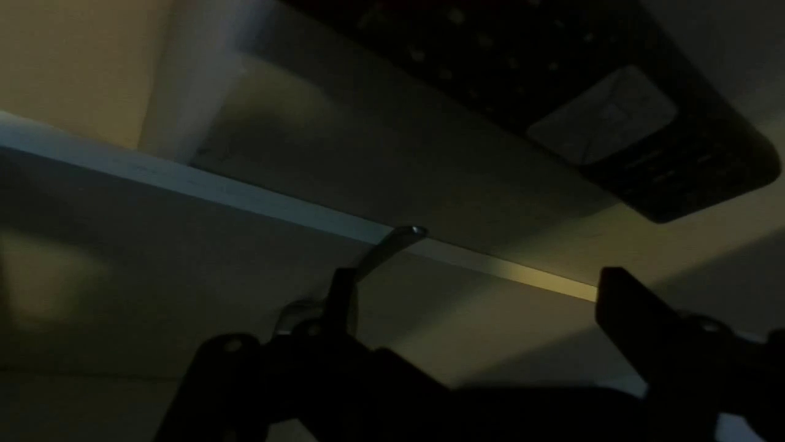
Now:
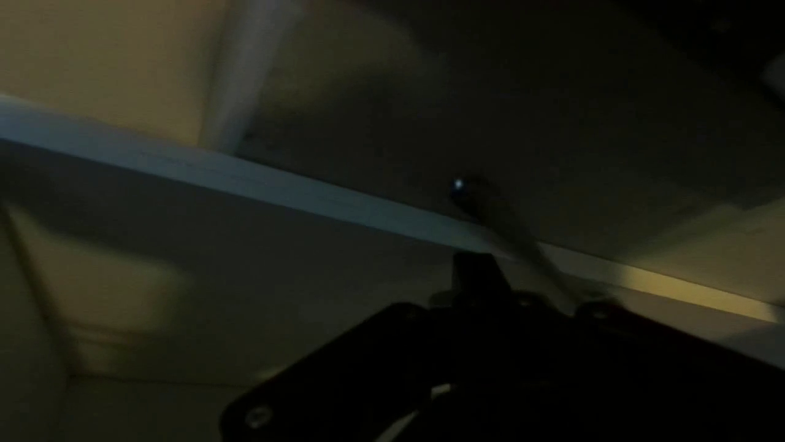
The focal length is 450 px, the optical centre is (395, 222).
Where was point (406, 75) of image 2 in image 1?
[319, 116]
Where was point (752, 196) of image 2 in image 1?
[575, 207]
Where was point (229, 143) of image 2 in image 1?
[183, 155]
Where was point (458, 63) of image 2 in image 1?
[354, 110]
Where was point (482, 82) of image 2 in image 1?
[372, 123]
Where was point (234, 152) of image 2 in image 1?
[188, 162]
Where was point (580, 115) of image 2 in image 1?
[442, 147]
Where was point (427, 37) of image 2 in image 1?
[332, 93]
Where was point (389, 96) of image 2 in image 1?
[308, 128]
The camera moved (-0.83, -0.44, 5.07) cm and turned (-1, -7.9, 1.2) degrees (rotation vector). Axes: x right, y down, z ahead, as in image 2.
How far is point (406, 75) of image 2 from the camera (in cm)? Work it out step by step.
Same point in image 1: (319, 116)
Lens distortion: small
With the camera's turn undone = (319, 116) rotated by (1, 7.9, -1.2) degrees = (379, 110)
Shift in y = 110 - 75 = 35 px
Pixels from centre = 110 - 222 = -112 px
Depth = (focal length * move down - pixels from centre * move ahead) / shift = (450 * (-0.44) - (-112) * 5.07) / 35 = (-198 - (-567.84)) / 35 = 369.84 / 35 = 10.6 cm
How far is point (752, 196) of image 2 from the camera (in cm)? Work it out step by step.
Same point in image 1: (575, 207)
Lens distortion: small
With the camera's turn undone = (575, 207) rotated by (1, 7.9, -1.2) degrees = (651, 193)
Shift in x = 651 - 752 = -101 px
Pixels from centre = 651 - 395 = 256 px
Depth = (focal length * move right - pixels from centre * move ahead) / shift = (450 * (-0.83) - 256 * 5.07) / (-101) = (-373.5 - 1297.92) / (-101) = -1671.42 / (-101) = 16.5 cm
